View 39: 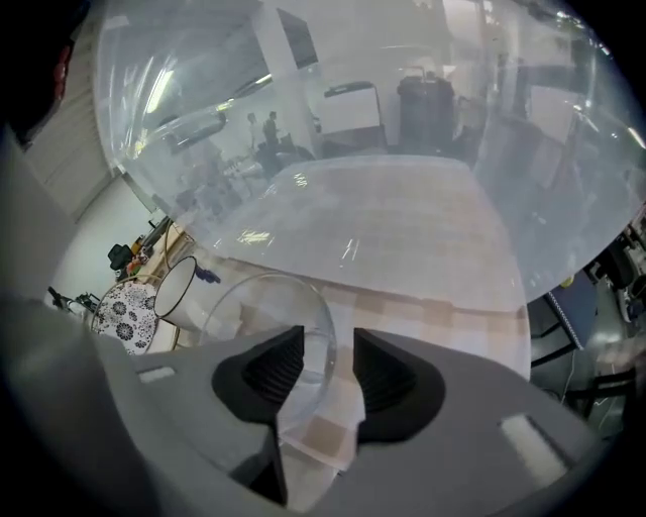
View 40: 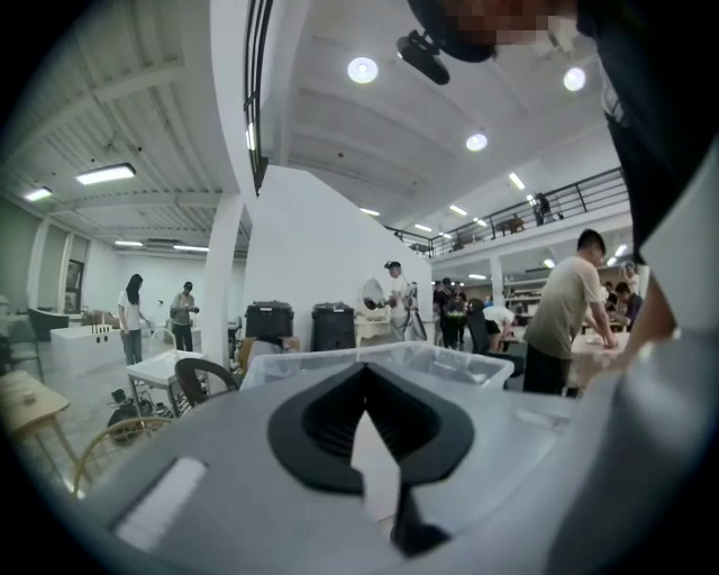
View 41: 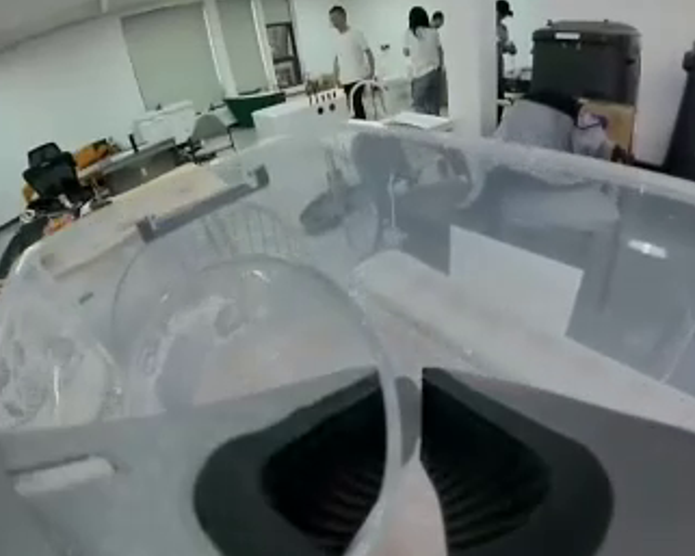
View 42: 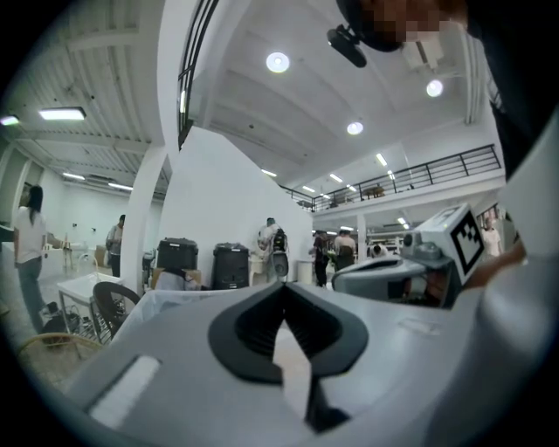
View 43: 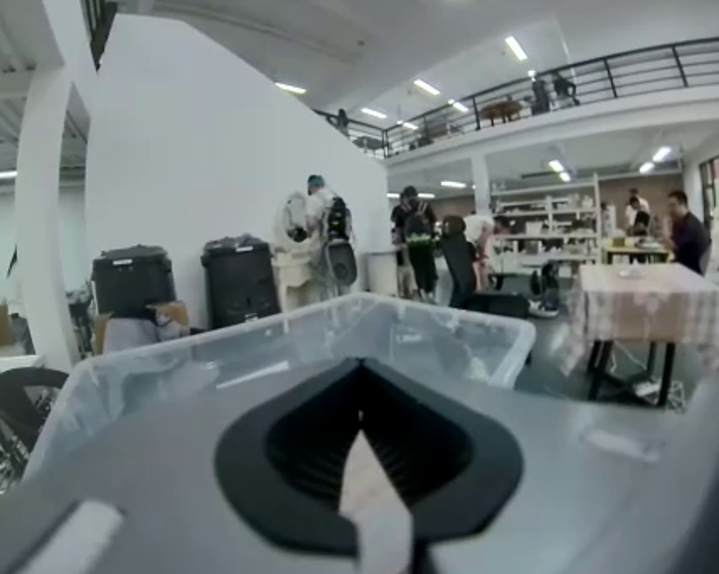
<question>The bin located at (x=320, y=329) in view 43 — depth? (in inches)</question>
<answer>The depth of the bin located at (x=320, y=329) in view 43 is 23.1 in.</answer>
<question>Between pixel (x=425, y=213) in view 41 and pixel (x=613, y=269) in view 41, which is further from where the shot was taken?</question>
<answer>Ranking pixel (x=613, y=269) in view 41 and pixel (x=425, y=213) in view 41 by depth, the farther comes out as pixel (x=425, y=213) in view 41.</answer>
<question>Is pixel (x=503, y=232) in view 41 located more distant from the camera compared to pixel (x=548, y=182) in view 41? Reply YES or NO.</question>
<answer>YES</answer>
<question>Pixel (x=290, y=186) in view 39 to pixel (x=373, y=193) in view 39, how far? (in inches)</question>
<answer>distance from pixel (x=290, y=186) in view 39 to pixel (x=373, y=193) in view 39 is roughly 10.1 in</answer>
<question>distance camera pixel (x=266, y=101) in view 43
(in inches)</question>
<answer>Seen from the camera, pixel (x=266, y=101) in view 43 lies at a depth of 96.5 in.</answer>
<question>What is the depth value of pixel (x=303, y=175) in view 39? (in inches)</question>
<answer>Looking through the camera, pixel (x=303, y=175) in view 39 is about 17.8 in away.</answer>
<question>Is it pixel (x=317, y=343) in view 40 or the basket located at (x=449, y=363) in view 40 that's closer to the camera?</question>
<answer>Between pixel (x=317, y=343) in view 40 and the basket located at (x=449, y=363) in view 40, the lens is nearest to the basket located at (x=449, y=363) in view 40.</answer>
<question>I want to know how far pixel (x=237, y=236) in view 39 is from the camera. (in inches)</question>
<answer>Pixel (x=237, y=236) in view 39 lies at roughly 13.1 in from the camera.</answer>
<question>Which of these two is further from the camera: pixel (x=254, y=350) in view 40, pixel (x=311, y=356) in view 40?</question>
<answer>Of pixel (x=254, y=350) in view 40 and pixel (x=311, y=356) in view 40, the one farther from the camera is pixel (x=254, y=350) in view 40.</answer>
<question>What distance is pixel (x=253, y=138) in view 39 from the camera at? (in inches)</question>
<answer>Seen from the camera, pixel (x=253, y=138) in view 39 lies at a depth of 15.1 in.</answer>
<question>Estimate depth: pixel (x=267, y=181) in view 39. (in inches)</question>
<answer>From where the picture was taken, pixel (x=267, y=181) in view 39 is about 19.8 in away.</answer>
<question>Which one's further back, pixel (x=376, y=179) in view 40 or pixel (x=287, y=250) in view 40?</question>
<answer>Of pixel (x=376, y=179) in view 40 and pixel (x=287, y=250) in view 40, the one with the larger depth is pixel (x=376, y=179) in view 40.</answer>
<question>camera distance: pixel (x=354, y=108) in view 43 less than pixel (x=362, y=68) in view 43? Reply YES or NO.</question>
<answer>NO</answer>
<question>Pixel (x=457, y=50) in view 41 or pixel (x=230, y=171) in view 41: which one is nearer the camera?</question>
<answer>The nearer to the camera, of pixel (x=457, y=50) in view 41 and pixel (x=230, y=171) in view 41, is pixel (x=230, y=171) in view 41.</answer>
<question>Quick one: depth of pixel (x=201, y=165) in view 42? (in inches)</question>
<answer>From where the picture was taken, pixel (x=201, y=165) in view 42 is about 96.6 in away.</answer>
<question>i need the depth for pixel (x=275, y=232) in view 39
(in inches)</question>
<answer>The photo places pixel (x=275, y=232) in view 39 at a depth of 11.9 in.</answer>
